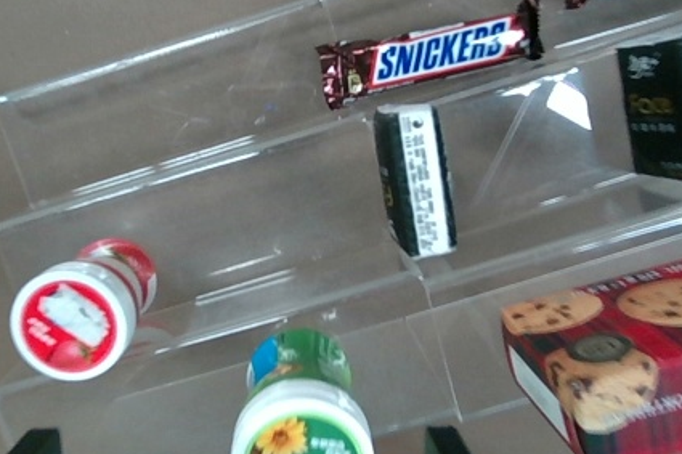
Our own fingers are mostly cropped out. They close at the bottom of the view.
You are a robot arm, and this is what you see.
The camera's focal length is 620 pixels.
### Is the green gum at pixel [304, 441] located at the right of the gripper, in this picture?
yep

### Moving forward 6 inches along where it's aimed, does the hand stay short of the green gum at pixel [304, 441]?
nope

